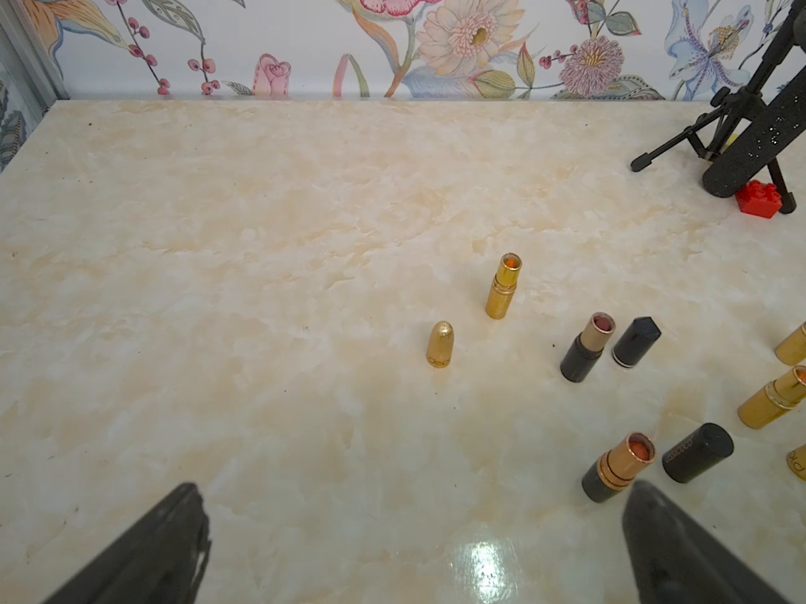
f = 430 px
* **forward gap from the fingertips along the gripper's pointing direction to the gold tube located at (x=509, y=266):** 23.5 cm
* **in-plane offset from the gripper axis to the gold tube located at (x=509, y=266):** Right 7.2 cm / down 6.3 cm
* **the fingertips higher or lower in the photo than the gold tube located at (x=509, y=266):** Lower
